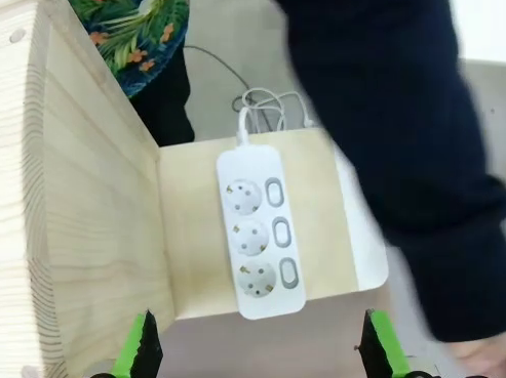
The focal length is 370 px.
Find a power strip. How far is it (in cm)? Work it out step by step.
Location: (267, 276)
Edge pixels: (244, 144), (274, 316)
Apparent size = sqrt((274 - 244)^2 + (316 - 144)^2) = 175 px
Real size ≈ 18.0 cm
Depth = focal length * real size / apparent size = 370 * 18.0 / 175 = 38.1 cm
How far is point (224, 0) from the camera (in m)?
1.491
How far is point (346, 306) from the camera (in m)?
0.459
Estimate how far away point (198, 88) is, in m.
1.428
